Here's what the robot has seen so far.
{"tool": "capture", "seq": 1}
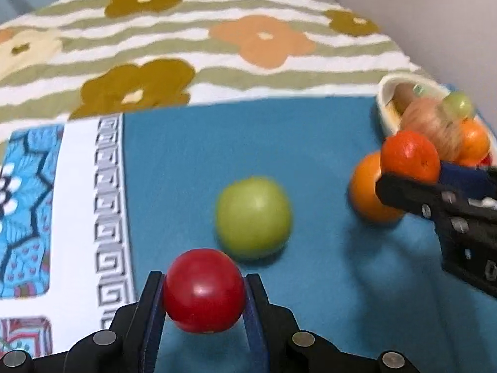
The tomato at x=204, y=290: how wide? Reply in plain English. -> For the tomato at x=204, y=290, the width is 29 mm.
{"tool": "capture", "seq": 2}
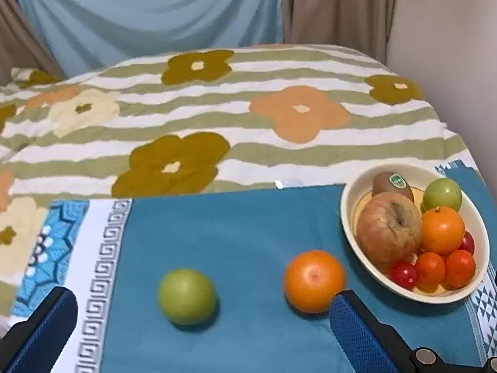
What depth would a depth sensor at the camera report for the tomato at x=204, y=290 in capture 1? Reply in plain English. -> The z-distance from the camera to the tomato at x=204, y=290 in capture 1 is 100 mm.
